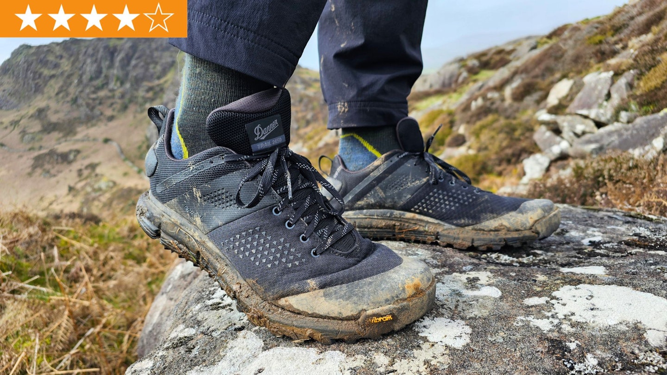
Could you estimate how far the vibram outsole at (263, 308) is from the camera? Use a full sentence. The camera is separated from the vibram outsole at (263, 308) by 15.2 inches.
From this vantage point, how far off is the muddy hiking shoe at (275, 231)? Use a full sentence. The camera sees the muddy hiking shoe at (275, 231) at a depth of 16.1 inches.
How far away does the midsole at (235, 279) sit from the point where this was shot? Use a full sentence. The distance between the lens and the midsole at (235, 279) is 15.8 inches.
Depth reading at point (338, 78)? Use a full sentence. Seen from the camera, point (338, 78) lies at a depth of 23.5 inches.
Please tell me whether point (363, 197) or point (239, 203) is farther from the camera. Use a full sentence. Of point (363, 197) and point (239, 203), the more remote from the camera is point (363, 197).
